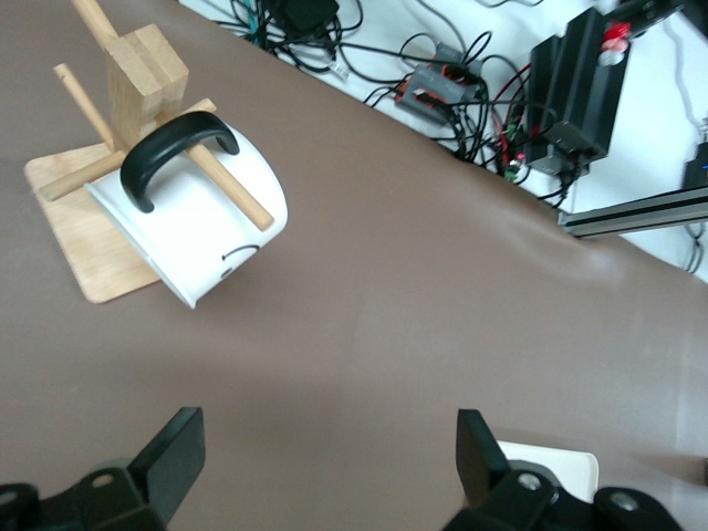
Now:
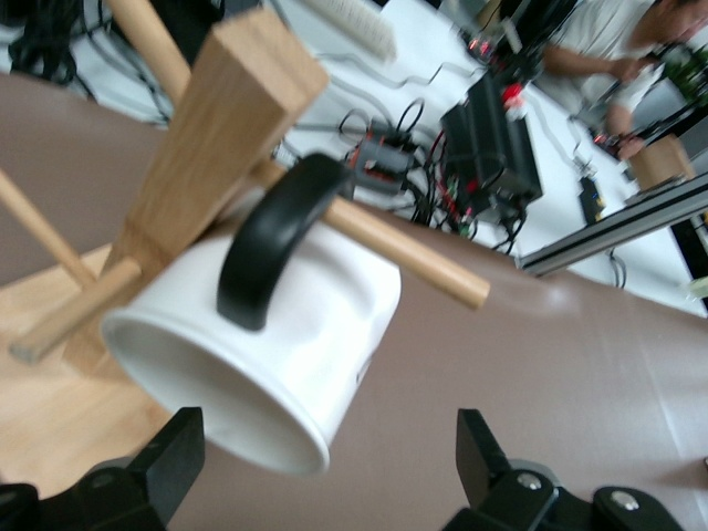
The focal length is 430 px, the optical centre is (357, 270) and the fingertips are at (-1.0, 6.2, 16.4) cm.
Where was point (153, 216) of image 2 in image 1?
[120, 129]
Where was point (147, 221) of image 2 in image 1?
[120, 131]
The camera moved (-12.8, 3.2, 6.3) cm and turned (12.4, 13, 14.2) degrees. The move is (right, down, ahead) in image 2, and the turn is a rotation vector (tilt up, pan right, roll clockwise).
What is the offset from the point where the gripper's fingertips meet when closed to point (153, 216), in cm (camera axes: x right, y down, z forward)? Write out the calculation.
Same point in image 1: (120, 129)
Lens distortion: small
Corrected for the turn = (120, 129) rotated by (-12.4, -13, -14.2) degrees = (-37, 293)
Disparity in x = -37 − 153 = -190 px
Pixels from centre = -37 − 357 = -394 px
Depth = (focal length × move right − pixels from centre × move ahead) ÷ disparity = (430 × (-12.8) − (-394) × 6.3) ÷ (-190) = (-5504 − (-2482.2)) ÷ (-190) = -3021.8 ÷ (-190) = 15.9 cm
Right of the camera = (x − centre x) × depth ÷ focal length = (153 − 357) × 15.9 ÷ 430 = -7.5 cm
Down from the camera = (y − centre y) × depth ÷ focal length = (216 − 270) × 15.9 ÷ 430 = -2.0 cm
From the fingertips = (right, down, depth) − fingertips = (-7.5, -2.0, 15.9) − (-1.0, 6.2, 16.4) = (-6.5, -8.2, -0.5) cm
If I closed now, would that point be between the fingertips? no
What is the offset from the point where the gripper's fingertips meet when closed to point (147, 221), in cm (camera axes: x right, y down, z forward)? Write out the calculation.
Same point in image 1: (120, 131)
Lens distortion: small
Corrected for the turn = (120, 131) rotated by (-12.4, -13, -14.2) degrees = (-37, 296)
Disparity in x = -37 − 147 = -184 px
Pixels from centre = -37 − 357 = -394 px
Depth = (focal length × move right − pixels from centre × move ahead) ÷ disparity = (430 × (-12.8) − (-394) × 6.3) ÷ (-184) = (-5504 − (-2482.2)) ÷ (-184) = -3021.8 ÷ (-184) = 16.4 cm
Right of the camera = (x − centre x) × depth ÷ focal length = (147 − 357) × 16.4 ÷ 430 = -8.0 cm
Down from the camera = (y − centre y) × depth ÷ focal length = (221 − 270) × 16.4 ÷ 430 = -1.9 cm
From the fingertips = (right, down, depth) − fingertips = (-8.0, -1.9, 16.4) − (-1.0, 6.2, 16.4) = (-7.0, -8.1, 0.0) cm
If I closed now, would that point be between the fingertips? no
